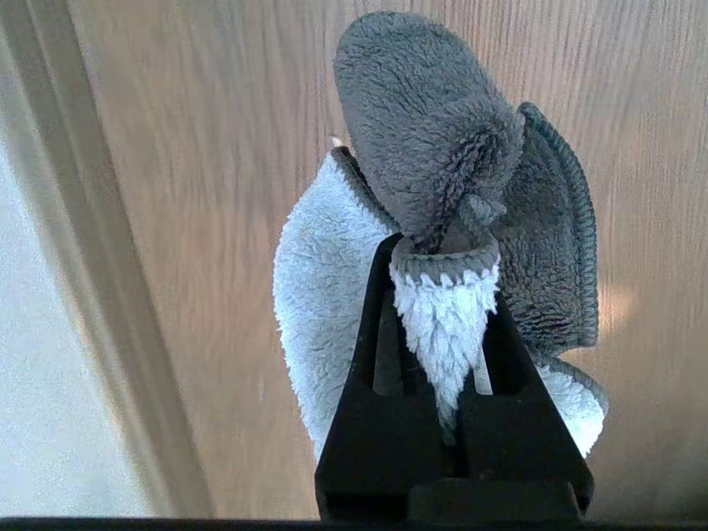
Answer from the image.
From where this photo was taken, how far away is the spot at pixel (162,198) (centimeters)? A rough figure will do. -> 38
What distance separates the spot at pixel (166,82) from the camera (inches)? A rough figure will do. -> 13
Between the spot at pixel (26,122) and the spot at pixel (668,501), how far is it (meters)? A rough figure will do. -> 0.65
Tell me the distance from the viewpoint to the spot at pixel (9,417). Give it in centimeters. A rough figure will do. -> 32
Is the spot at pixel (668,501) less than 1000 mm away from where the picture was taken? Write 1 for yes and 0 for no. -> 1
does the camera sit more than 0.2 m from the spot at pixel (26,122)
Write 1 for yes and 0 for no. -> 1
